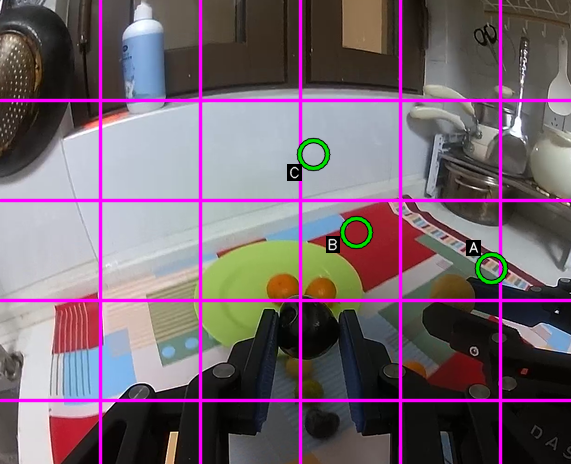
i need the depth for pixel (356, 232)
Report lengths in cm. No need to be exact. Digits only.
51
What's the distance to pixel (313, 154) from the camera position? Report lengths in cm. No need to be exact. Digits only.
48
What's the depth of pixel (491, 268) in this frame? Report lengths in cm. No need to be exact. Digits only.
40
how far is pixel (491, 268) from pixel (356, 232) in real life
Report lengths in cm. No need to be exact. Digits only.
26
